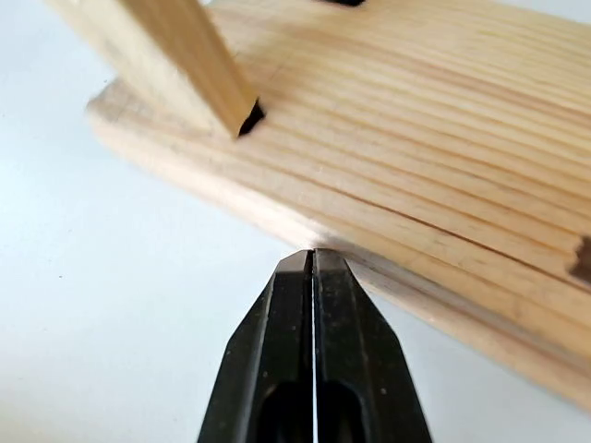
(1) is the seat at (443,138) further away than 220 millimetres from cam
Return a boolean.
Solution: False
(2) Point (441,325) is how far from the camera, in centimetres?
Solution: Roughly 8.7 centimetres
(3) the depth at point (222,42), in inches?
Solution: Roughly 3.6 inches
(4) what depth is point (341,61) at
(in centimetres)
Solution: Roughly 12.3 centimetres
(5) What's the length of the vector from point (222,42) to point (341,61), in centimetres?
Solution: Roughly 5.4 centimetres
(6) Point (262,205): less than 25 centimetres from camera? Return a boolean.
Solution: True
